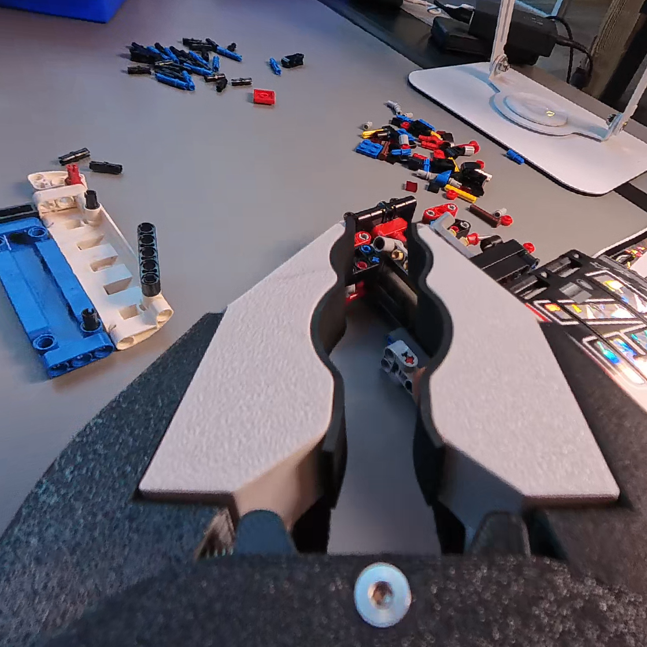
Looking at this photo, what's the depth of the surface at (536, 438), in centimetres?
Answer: around 6.9 cm
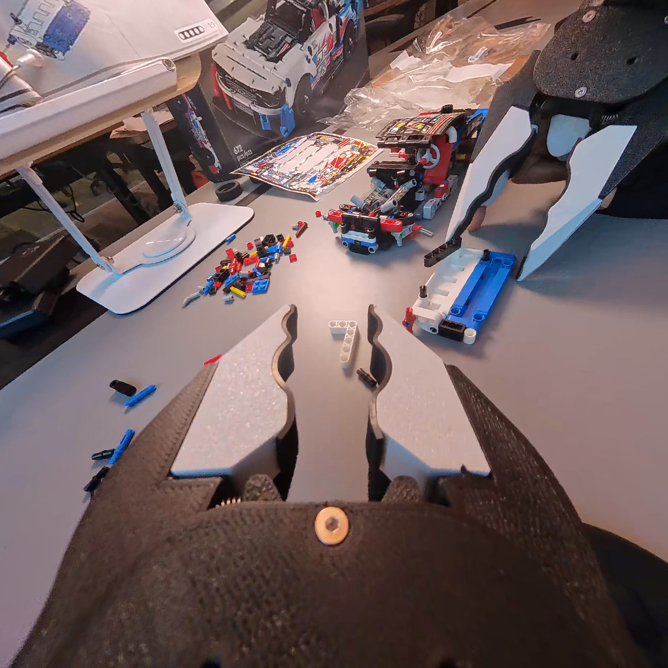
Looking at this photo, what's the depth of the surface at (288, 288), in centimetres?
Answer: around 28.0 cm
